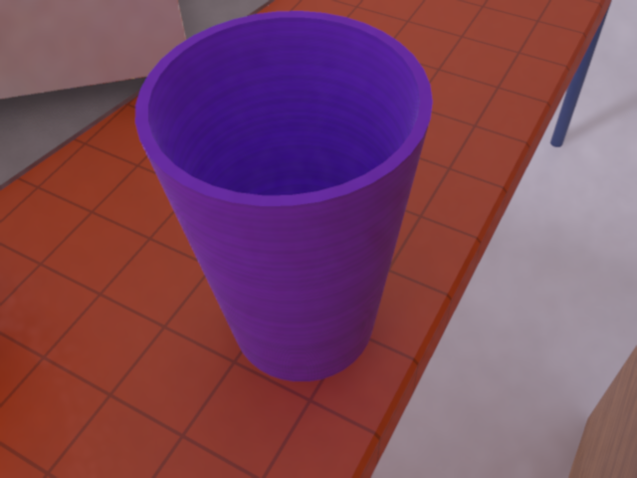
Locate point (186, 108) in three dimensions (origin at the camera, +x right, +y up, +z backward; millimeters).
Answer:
(-36, 36, -187)

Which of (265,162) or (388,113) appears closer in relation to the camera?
(388,113)

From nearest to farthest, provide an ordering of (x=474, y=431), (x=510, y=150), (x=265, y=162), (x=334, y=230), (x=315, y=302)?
(x=334, y=230) → (x=315, y=302) → (x=265, y=162) → (x=510, y=150) → (x=474, y=431)

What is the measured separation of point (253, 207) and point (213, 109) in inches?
2.45

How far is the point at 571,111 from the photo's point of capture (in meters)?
1.42

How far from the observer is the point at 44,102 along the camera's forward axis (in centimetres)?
32.3

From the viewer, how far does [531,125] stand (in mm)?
306

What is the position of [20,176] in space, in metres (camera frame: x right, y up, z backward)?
(-0.130, 0.027, -0.296)

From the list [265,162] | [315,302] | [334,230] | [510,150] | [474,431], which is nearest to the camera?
[334,230]

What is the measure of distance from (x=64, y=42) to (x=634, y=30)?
1800mm

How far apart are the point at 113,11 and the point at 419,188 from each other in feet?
0.49

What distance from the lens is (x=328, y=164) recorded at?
22.1cm

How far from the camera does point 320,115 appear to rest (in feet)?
0.68

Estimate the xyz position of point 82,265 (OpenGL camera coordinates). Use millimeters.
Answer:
(-92, -10, -264)

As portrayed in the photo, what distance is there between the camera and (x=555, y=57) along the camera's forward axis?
336mm

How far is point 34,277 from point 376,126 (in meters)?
0.15

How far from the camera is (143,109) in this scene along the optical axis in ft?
0.54

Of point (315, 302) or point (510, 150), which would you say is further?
point (510, 150)

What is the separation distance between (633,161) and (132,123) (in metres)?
1.39

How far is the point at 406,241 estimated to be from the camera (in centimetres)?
26.7

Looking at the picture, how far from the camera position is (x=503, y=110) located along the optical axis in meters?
0.31

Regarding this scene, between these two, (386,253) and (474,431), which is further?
(474,431)

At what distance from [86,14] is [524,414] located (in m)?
1.02
